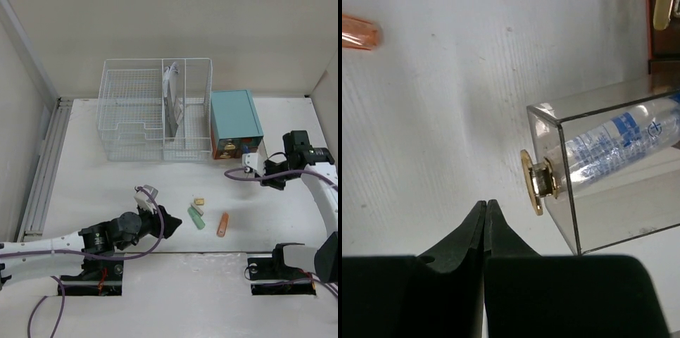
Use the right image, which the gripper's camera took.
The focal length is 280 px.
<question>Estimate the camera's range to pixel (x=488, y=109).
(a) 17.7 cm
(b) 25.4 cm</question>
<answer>(b)</answer>
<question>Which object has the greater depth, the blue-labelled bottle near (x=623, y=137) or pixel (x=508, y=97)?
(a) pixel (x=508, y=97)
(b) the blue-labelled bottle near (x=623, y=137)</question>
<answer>(a)</answer>
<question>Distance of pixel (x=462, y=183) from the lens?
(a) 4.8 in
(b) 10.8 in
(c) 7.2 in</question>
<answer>(b)</answer>
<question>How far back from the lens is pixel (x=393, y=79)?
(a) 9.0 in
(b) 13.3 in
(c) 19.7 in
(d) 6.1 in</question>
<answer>(a)</answer>
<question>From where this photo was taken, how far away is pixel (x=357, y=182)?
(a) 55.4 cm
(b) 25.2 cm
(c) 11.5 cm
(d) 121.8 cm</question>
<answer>(b)</answer>
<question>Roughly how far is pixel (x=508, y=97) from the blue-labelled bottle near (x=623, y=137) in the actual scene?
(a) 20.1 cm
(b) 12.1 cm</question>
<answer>(b)</answer>
